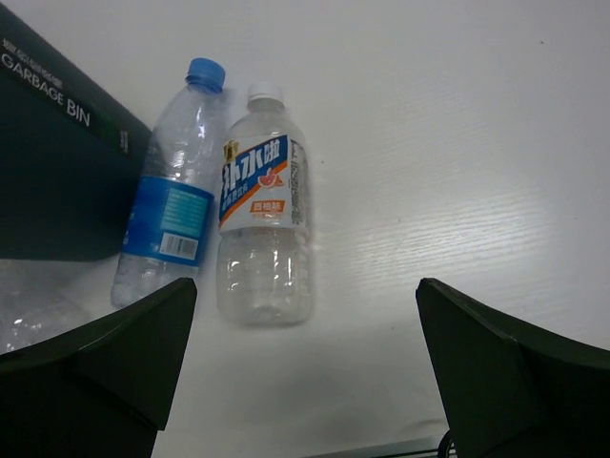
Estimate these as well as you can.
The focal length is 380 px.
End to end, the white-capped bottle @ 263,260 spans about 7.6 inches.
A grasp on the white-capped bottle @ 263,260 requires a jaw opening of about 2.6 inches.
